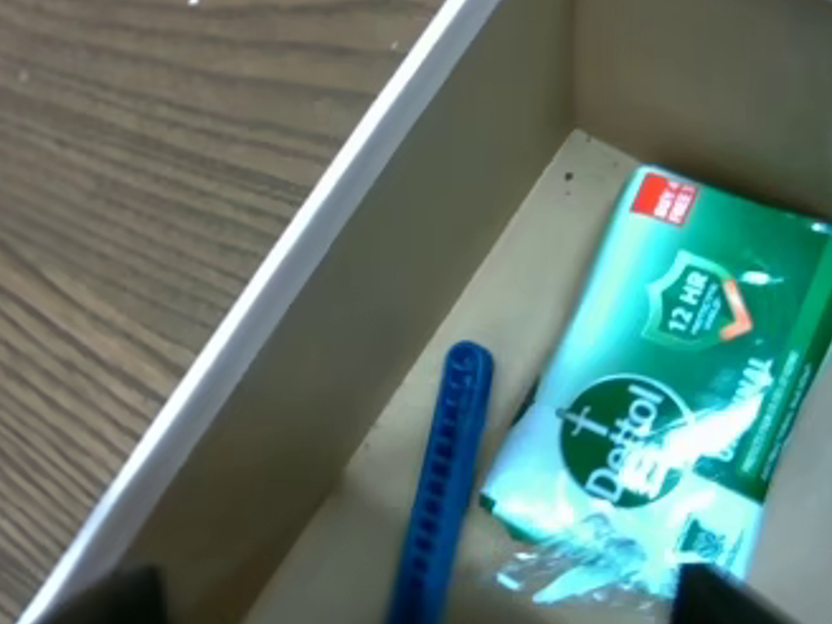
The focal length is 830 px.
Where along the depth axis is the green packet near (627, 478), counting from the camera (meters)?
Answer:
0.171m
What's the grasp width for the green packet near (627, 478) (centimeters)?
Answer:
4.9cm
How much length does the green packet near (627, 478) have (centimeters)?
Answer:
9.0cm
